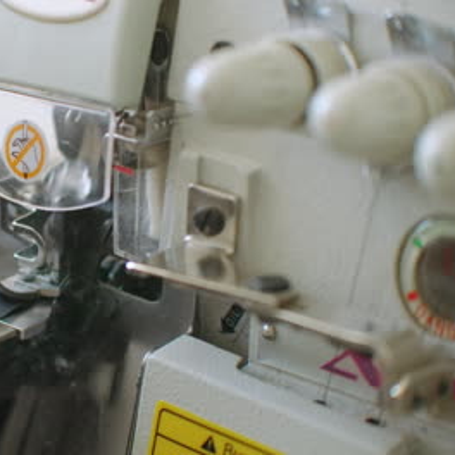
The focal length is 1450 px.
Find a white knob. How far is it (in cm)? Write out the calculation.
Location: (266, 80)
Endpoints: (186, 100), (350, 56)
Apparent span = √((350 − 186)² + (100 − 56)²) = 170 px
Real span ≈ 3.6 cm
Distance from the camera = focal length × real span ÷ apparent span = 1450 × 3.6 ÷ 170 = 30.7 cm
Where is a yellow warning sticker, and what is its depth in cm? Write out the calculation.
Location: (24, 150)
Endpoints: (23, 121), (26, 180)
Apparent span = √((26 − 23)² + (180 − 121)²) = 59 px
Real span ≈ 1.5 cm
Distance from the camera = focal length × real span ÷ apparent span = 1450 × 1.5 ÷ 59 = 36.9 cm
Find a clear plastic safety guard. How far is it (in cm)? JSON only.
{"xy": [35, 145], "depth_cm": 37.1}
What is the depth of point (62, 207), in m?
0.372
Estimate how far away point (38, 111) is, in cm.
36.4
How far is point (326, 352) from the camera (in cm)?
34.5
